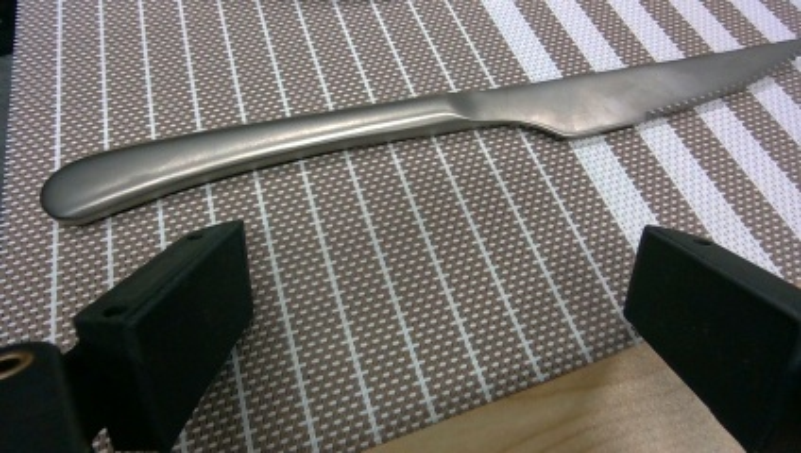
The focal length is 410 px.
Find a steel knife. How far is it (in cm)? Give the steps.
Position in the image: (397, 129)
Edge pixels: (39, 195), (773, 68)
Apparent size = sqrt((773 - 39)**2 + (195 - 68)**2) = 745 px
True size ~ 21.7 cm
Depth = focal length * true size / apparent size = 410 * 21.7 / 745 = 11.9 cm
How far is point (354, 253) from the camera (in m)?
0.105
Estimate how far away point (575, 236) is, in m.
0.109
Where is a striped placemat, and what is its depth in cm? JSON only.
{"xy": [378, 284], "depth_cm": 10.2}
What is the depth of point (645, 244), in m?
0.082
